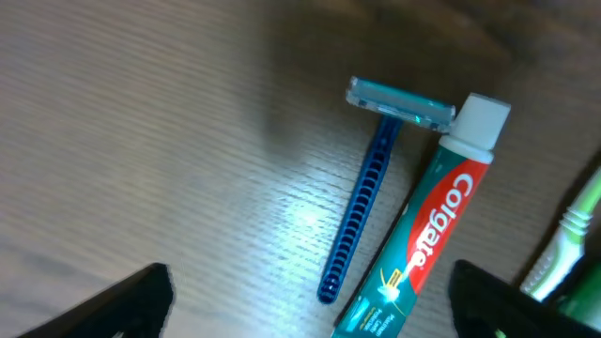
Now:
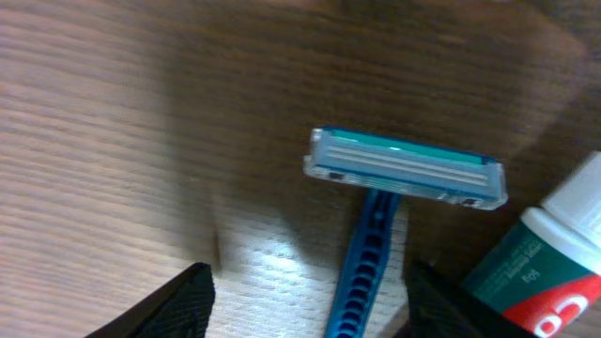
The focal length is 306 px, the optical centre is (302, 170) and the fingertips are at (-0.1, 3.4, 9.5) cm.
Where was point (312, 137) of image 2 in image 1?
[351, 81]
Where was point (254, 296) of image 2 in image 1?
[308, 183]
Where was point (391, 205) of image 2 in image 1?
[392, 134]
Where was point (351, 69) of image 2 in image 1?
[377, 54]
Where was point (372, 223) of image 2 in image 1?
[379, 146]
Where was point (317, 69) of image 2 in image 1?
[359, 52]
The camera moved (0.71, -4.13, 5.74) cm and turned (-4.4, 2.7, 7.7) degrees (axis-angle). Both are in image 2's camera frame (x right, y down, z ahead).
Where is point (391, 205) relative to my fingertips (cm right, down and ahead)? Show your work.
Same point in image 1: (392, 134)
Lens distortion: small
Without the rotation = (392, 134) rotated by (4.4, -2.7, -7.7) degrees = (370, 100)
Disparity in y = 100 − 205 = -105 px
Pixels from centre = 100 − 170 = -70 px
Depth = (focal length × move down − pixels from centre × move ahead) / disparity = (306 × (-4.13) − (-70) × 5.74) / (-105) = (-1263.78 − (-401.8)) / (-105) = -861.98 / (-105) = 8.2 cm
Right of the camera = (x − centre x) × depth / focal length = (391 − 302) × 8.2 / 306 = 2.4 cm
Down from the camera = (y − centre y) × depth / focal length = (205 − 170) × 8.2 / 306 = 0.9 cm
From the fingertips = (right, down, depth) − fingertips = (2.4, 0.9, 8.2) − (-0.1, 3.4, 9.5) = (2.5, -2.5, -1.3) cm
Is that point where the fingertips would close? no
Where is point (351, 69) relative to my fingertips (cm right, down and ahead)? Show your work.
Same point in image 1: (377, 54)
Lens distortion: small
Without the rotation = (377, 54) rotated by (4.4, -2.7, -7.7) degrees = (346, 19)
Disparity in y = 19 − 69 = -50 px
Pixels from centre = 19 − 170 = -151 px
Depth = (focal length × move down − pixels from centre × move ahead) / disparity = (306 × (-4.13) − (-151) × 5.74) / (-50) = (-1263.78 − (-866.74)) / (-50) = -397.04 / (-50) = 7.9 cm
Right of the camera = (x − centre x) × depth / focal length = (351 − 302) × 7.9 / 306 = 1.3 cm
Down from the camera = (y − centre y) × depth / focal length = (69 − 170) × 7.9 / 306 = -2.6 cm
From the fingertips = (right, down, depth) − fingertips = (1.3, -2.6, 7.9) − (-0.1, 3.4, 9.5) = (1.4, -6.0, -1.6) cm
Is that point where the fingertips would close? no
